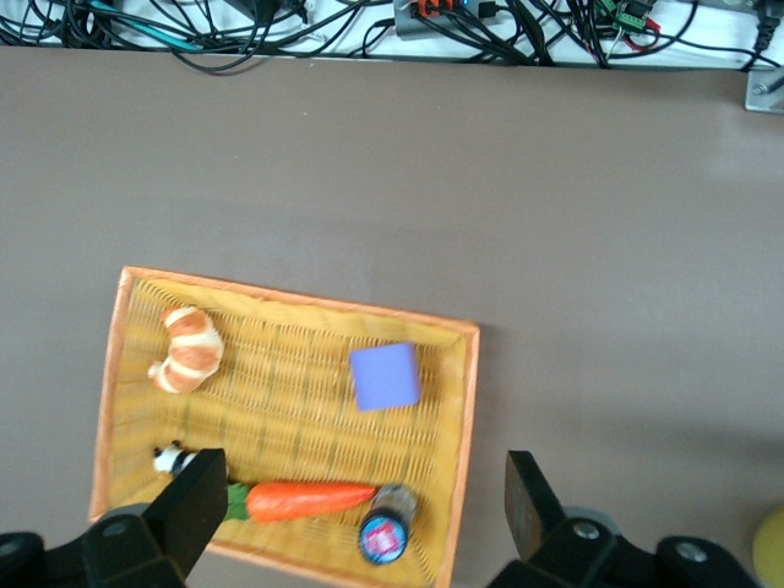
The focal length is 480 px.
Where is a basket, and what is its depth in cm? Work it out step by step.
Pixel: (278, 407)
Opposite edges: (102, 402), (466, 463)
Apparent size = sqrt((466 - 102)^2 + (463 - 402)^2) = 369 px
True size: about 39.5 cm
Depth = focal length * true size / apparent size = 480 * 39.5 / 369 = 51.4 cm
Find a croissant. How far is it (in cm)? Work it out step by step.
Pixel: (194, 355)
Opposite edges: (178, 393), (197, 309)
Apparent size = sqrt((197 - 178)^2 + (393 - 309)^2) = 86 px
True size: about 9.5 cm
Depth = focal length * true size / apparent size = 480 * 9.5 / 86 = 53.0 cm
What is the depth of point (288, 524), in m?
0.526
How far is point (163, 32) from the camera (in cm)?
58.2
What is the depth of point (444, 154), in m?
0.535
